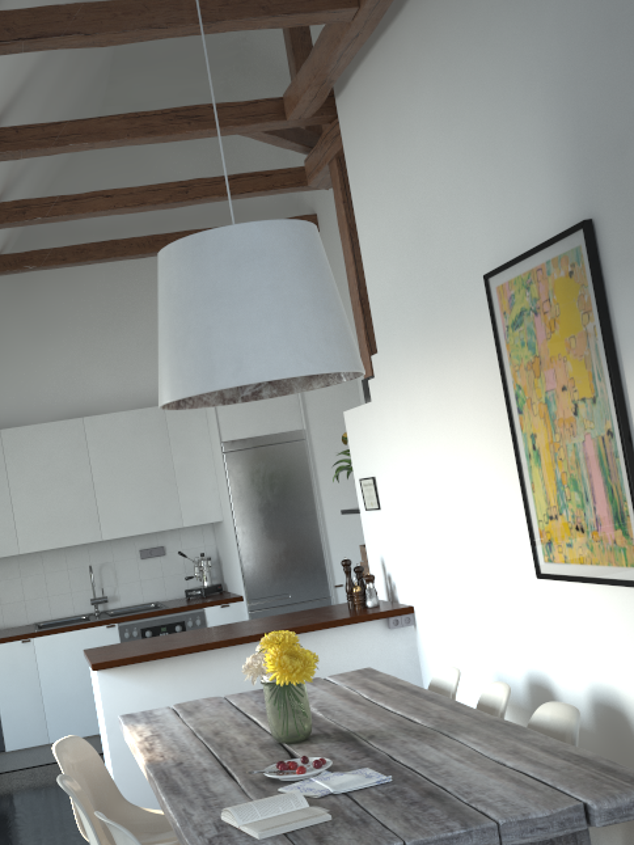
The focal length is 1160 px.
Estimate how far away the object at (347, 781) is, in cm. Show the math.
Opposite edges: (314, 783), (391, 776)
Actual span ≈ 21.3 cm
Apparent span = sqrt((391 - 314)^2 + (783 - 776)^2) = 77 px
Depth = focal length * actual span / apparent span = 1160 * 21.3 / 77 = 320.9 cm
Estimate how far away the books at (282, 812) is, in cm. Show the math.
Opposite edges: (220, 814), (330, 817)
Actual span ≈ 28.1 cm
Apparent span = sqrt((330 - 220)^2 + (817 - 814)^2) = 110 px
Depth = focal length * actual span / apparent span = 1160 * 28.1 / 110 = 296.3 cm
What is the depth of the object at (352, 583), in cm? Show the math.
Opposite edges: (348, 558), (355, 611)
Actual span ≈ 28.8 cm
Apparent span = sqrt((355 - 348)^2 + (611 - 558)^2) = 53 px
Depth = focal length * actual span / apparent span = 1160 * 28.8 / 53 = 630.3 cm
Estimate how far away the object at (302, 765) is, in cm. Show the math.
Opposite edges: (265, 772), (331, 761)
Actual span ≈ 19.7 cm
Apparent span = sqrt((331 - 265)^2 + (772 - 761)^2) = 67 px
Depth = focal length * actual span / apparent span = 1160 * 19.7 / 67 = 341.1 cm
